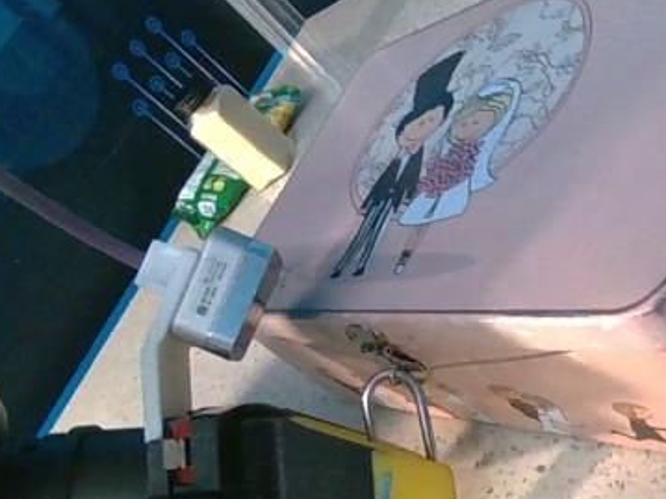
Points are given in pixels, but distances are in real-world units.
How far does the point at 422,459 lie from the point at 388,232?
0.281 ft

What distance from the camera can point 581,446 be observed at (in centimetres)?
26.0

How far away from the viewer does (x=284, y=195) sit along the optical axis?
378mm

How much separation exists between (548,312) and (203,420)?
112 mm

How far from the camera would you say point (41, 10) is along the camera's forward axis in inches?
31.82

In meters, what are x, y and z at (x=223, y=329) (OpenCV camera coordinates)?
(-0.037, 0.027, 0.245)

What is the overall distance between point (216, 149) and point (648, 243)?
1.649ft

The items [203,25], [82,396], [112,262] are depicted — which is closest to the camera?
[82,396]

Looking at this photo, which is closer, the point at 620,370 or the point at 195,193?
the point at 620,370

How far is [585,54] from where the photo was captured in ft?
0.839

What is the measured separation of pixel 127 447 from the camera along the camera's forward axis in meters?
0.244

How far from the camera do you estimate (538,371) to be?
0.219 m

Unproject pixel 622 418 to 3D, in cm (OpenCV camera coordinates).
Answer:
(9.1, 5.3, 22.0)

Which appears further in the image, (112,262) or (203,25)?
(203,25)

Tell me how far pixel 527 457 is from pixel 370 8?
594mm

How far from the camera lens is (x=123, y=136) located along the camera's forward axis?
84.8cm

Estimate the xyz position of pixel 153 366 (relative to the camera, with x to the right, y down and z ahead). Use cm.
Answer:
(-5.9, 3.9, 23.9)

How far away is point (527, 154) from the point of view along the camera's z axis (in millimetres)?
244

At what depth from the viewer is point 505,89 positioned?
0.282 metres

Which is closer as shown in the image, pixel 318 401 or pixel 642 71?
pixel 642 71

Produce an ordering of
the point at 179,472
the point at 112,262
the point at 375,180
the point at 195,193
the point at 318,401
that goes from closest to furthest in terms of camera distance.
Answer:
the point at 179,472, the point at 375,180, the point at 318,401, the point at 195,193, the point at 112,262

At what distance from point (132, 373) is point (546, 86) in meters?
0.480
